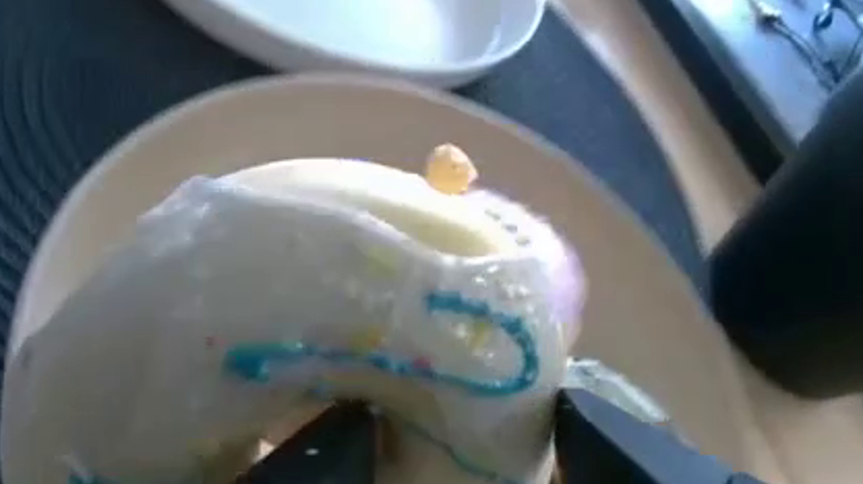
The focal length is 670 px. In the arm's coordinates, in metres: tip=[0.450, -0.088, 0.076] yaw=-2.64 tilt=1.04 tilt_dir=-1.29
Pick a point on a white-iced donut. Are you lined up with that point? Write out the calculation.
White-iced donut: pixel (340, 373)
Where the gripper would land if lowered straight down: (473, 414)
Gap right in the image ≈ -0.024 m
Gap up in the image ≈ -0.003 m
Image right, in the arm's axes = (cos(yaw), sin(yaw)) = (cos(-2.64), sin(-2.64)) = (-0.877, -0.481)
Image up, in the arm's axes = (-sin(yaw), cos(yaw)) = (0.481, -0.877)
Move = gap right × image right + gap up × image up = -0.024 × (-0.877, -0.481) + (-0.003) × (0.481, -0.877) = (0.020, 0.014) m
Target = tip + move = (0.450, -0.088) + (0.020, 0.014) = (0.470, -0.074) m
Length of the move = √(0.020² + 0.014²) = 0.024 m
Lined up (within 0.02 m)? 0.024 ≥ 0.02, so no
